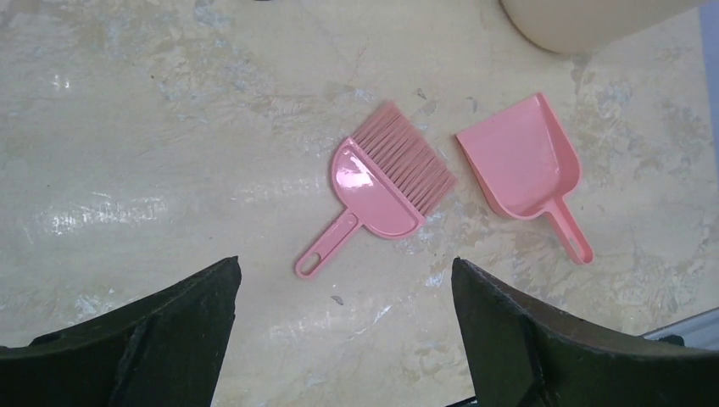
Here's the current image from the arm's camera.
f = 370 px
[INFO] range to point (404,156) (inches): 15.5
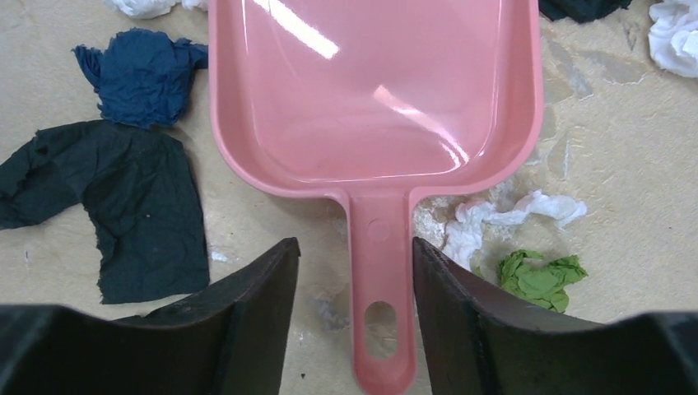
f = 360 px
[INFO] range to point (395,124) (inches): 6.7
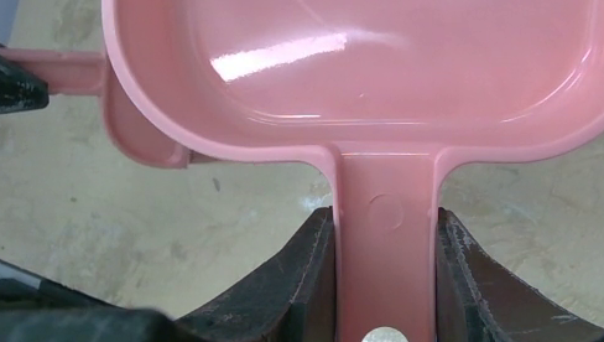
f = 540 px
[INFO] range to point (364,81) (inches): 5.9
